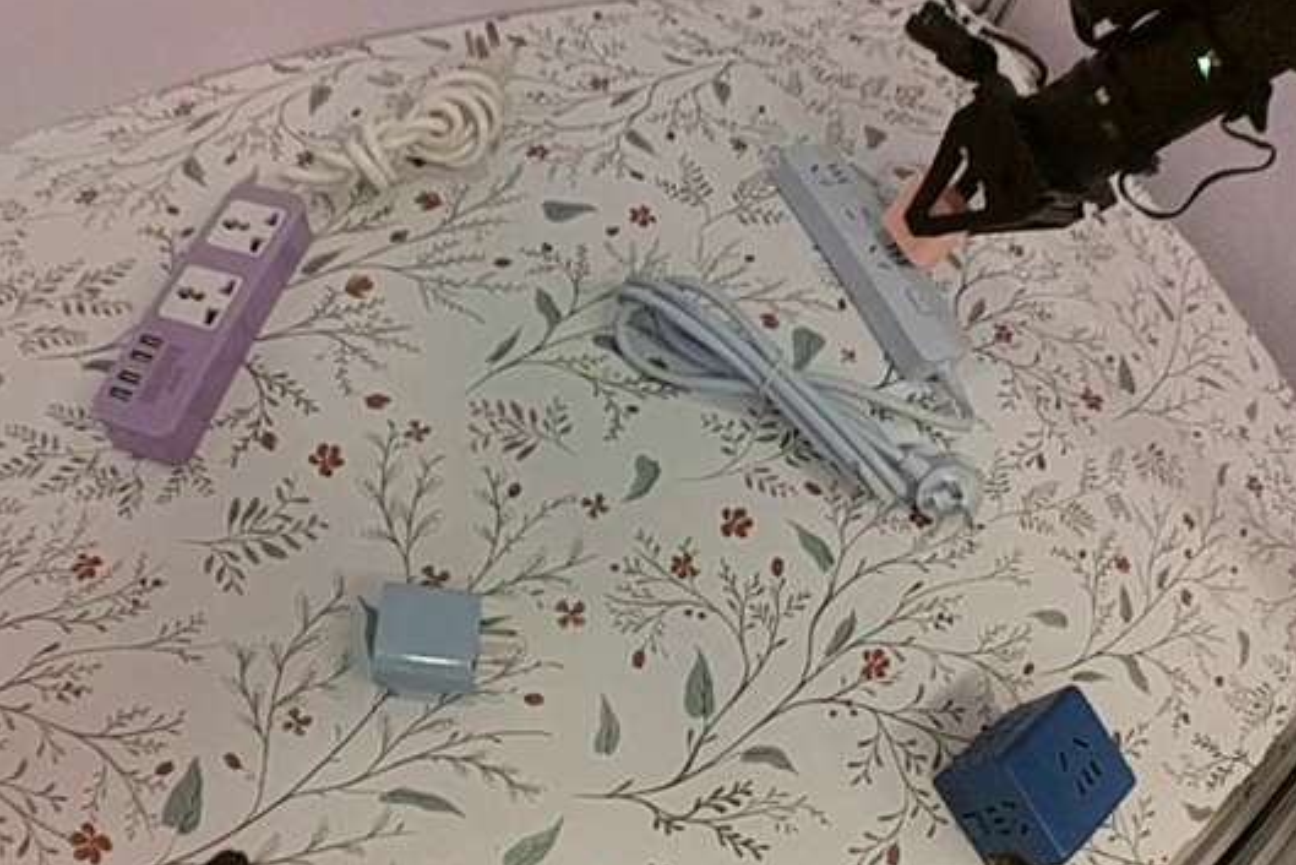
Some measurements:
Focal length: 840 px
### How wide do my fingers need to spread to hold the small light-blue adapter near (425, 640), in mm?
Best guess: 44 mm.

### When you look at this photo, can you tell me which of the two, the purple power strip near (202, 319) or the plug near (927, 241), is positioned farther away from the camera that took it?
I'd go with the plug.

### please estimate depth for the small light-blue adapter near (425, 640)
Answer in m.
Somewhere near 0.323 m.

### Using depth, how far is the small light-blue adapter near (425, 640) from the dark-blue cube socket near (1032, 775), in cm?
It comes to 25.7 cm.

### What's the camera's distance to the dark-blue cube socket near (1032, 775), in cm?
Somewhere near 30.4 cm.

